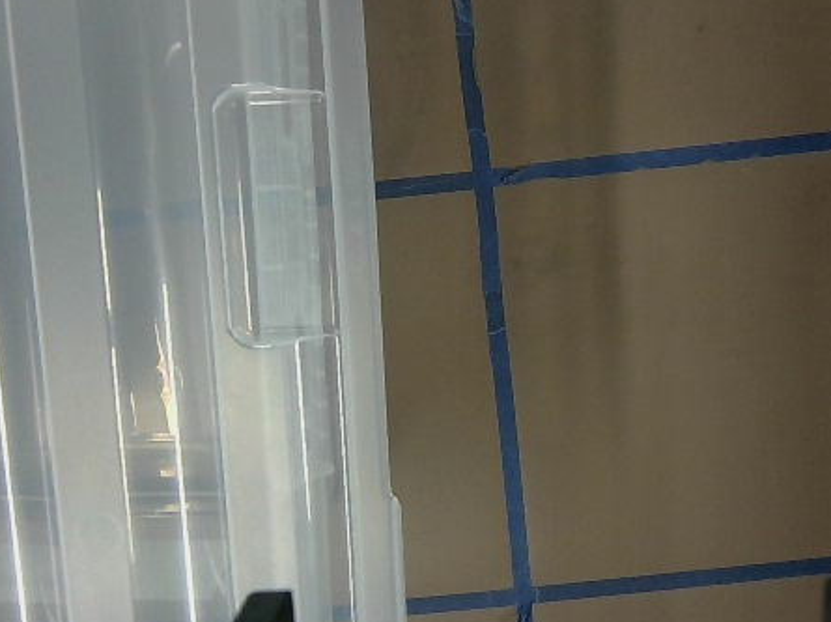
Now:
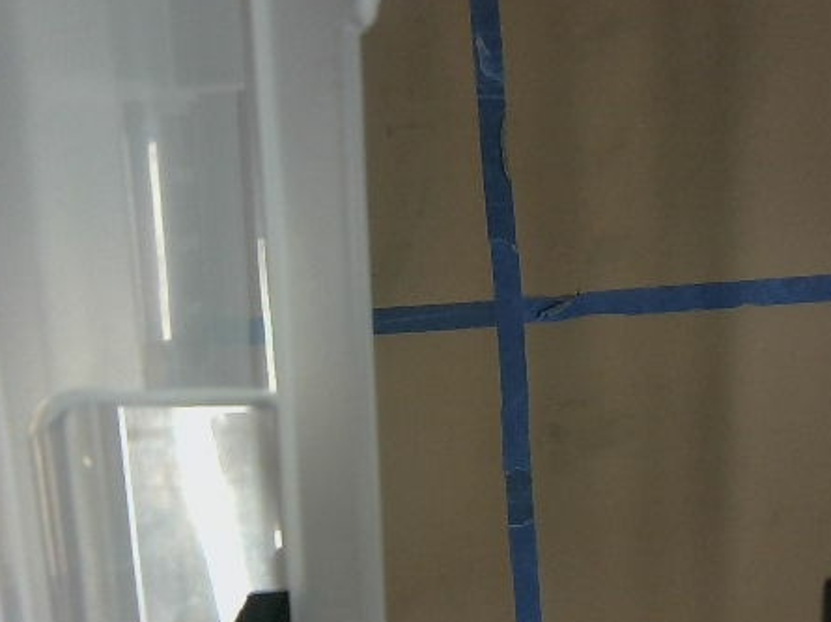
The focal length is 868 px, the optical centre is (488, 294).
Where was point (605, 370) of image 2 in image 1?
[549, 218]
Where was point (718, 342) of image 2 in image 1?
[624, 196]
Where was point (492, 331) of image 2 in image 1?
[471, 193]
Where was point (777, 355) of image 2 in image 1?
[665, 204]
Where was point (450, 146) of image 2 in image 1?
[439, 67]
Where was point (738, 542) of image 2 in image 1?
[648, 340]
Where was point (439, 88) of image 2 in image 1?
[431, 29]
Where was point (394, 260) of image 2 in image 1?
[404, 145]
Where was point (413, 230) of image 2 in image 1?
[416, 124]
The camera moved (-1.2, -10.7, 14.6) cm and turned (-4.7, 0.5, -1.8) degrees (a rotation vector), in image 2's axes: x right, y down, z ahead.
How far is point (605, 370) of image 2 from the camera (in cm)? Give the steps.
Match in image 1: (549, 218)
Lens distortion: small
Corrected for the turn = (549, 218) rotated by (4.7, -0.5, 1.8) degrees = (545, 148)
Parallax in y = 148 − 370 = -222 px
Pixels from centre = 148 − 294 = -146 px
Depth = (focal length × move down − pixels from centre × move ahead) ÷ parallax = (868 × (-10.7) − (-146) × 14.6) ÷ (-222) = (-9287.6 − (-2131.6)) ÷ (-222) = -7156 ÷ (-222) = 32.2 cm
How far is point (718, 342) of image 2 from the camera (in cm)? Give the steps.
Match in image 1: (624, 196)
Lens distortion: small
Corrected for the turn = (624, 196) rotated by (4.7, -0.5, 1.8) degrees = (622, 128)
Parallax in y = 128 − 342 = -214 px
Pixels from centre = 128 − 294 = -166 px
Depth = (focal length × move down − pixels from centre × move ahead) ÷ parallax = (868 × (-10.7) − (-166) × 14.6) ÷ (-214) = (-9287.6 − (-2423.6)) ÷ (-214) = -6864 ÷ (-214) = 32.1 cm
